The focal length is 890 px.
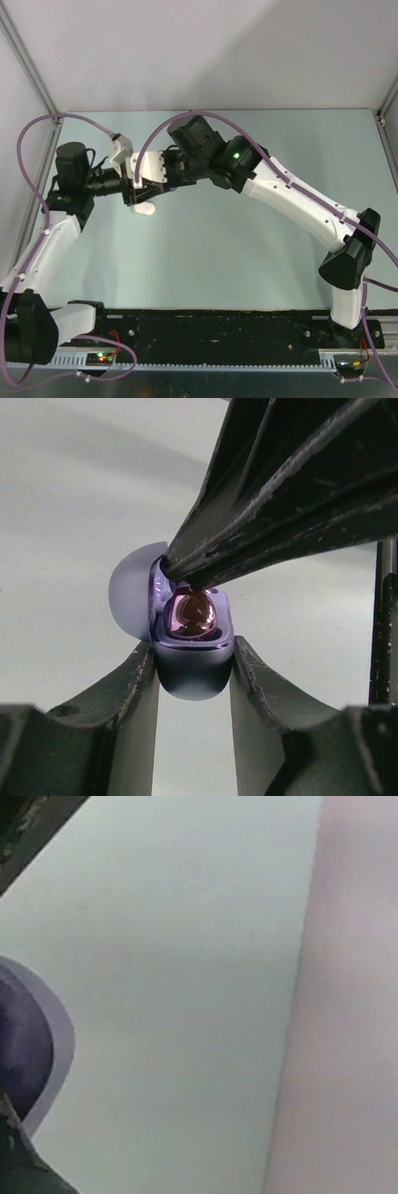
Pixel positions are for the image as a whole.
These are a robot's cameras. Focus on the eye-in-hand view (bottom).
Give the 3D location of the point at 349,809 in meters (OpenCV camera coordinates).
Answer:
(0.099, -0.130, 0.663)

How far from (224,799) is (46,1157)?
10.14 inches

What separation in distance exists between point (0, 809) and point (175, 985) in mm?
462

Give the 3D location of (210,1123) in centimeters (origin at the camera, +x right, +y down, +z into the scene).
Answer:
(0.5, 8.8, 62.9)

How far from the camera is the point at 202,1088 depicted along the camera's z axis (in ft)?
2.024

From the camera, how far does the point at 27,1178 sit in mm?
97

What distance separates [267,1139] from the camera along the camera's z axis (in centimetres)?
67.8

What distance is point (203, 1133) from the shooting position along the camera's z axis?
0.626 m

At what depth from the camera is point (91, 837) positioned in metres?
0.515

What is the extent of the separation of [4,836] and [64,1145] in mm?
423

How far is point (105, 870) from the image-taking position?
0.528 meters

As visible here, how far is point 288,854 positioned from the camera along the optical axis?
650mm

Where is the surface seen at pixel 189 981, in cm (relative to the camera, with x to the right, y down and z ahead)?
(-0.9, -0.9, 59.4)

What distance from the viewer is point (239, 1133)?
0.653 metres

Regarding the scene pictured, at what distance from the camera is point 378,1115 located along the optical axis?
637mm

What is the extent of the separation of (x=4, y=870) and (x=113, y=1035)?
0.414 metres
